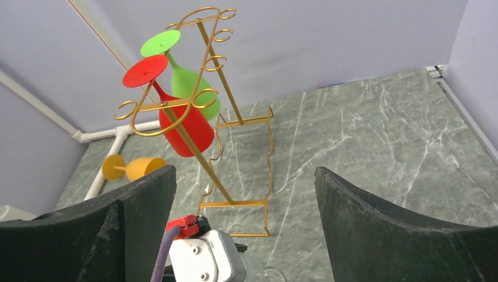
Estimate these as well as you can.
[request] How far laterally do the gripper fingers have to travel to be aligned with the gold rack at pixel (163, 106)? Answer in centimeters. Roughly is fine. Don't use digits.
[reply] Left: eleven centimetres
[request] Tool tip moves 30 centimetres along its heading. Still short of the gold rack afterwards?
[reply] No
